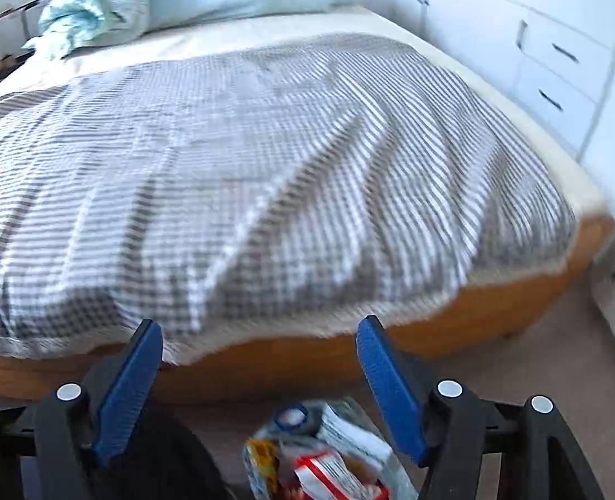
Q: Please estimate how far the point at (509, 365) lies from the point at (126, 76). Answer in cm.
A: roughly 126.9 cm
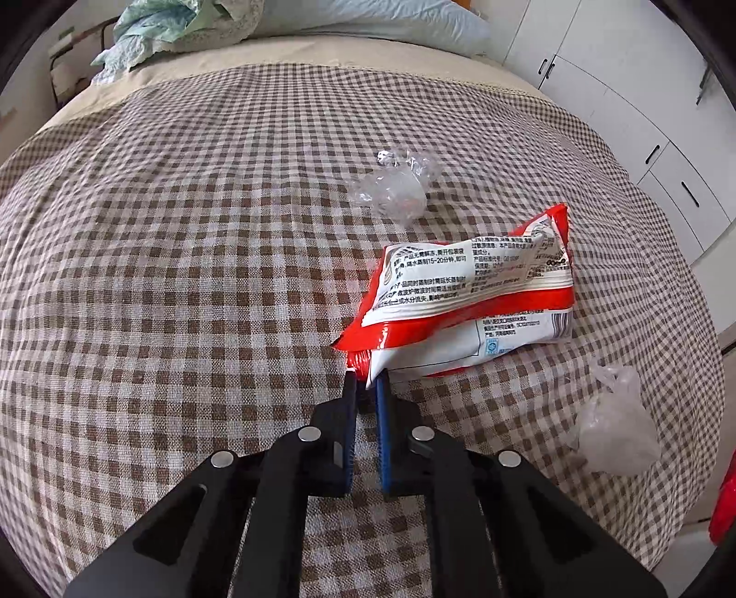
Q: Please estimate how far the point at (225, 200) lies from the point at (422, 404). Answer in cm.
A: roughly 16.0 cm
